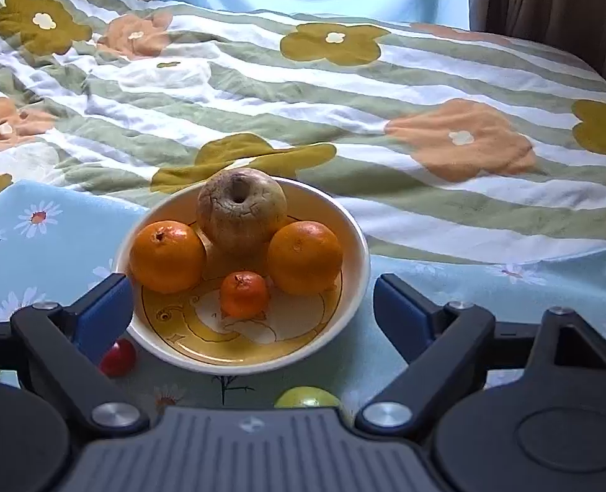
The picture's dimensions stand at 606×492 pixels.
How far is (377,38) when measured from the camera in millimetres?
1077

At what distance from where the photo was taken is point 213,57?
41.09 inches

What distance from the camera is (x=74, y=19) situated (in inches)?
46.60

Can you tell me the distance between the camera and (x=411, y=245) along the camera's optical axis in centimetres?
64.8

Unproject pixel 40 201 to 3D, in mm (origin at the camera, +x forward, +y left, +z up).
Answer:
(450, 288, 41)

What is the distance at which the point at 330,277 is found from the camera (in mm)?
342

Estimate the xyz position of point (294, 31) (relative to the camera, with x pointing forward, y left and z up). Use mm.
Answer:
(1127, 15, 563)

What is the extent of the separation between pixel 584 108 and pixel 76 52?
4.368ft

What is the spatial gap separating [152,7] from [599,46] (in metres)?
1.47

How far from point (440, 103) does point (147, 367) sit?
2.617 feet

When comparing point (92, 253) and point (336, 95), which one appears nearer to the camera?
point (92, 253)

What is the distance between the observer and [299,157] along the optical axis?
29.61 inches

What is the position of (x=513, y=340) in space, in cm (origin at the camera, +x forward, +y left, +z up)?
(9.1, -4.5, -2.1)

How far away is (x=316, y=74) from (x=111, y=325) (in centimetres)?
96.9

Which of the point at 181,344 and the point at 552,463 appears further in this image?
the point at 181,344

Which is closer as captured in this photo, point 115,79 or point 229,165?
point 229,165

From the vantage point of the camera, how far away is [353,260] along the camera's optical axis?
0.36 metres

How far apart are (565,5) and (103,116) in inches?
53.22

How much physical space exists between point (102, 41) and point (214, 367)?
122.3 cm

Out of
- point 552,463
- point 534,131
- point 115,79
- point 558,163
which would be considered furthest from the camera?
point 115,79

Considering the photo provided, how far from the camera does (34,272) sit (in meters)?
0.38

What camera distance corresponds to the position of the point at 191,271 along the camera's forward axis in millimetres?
345

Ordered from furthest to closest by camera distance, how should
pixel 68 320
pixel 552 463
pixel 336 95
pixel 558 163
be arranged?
pixel 336 95 → pixel 558 163 → pixel 68 320 → pixel 552 463
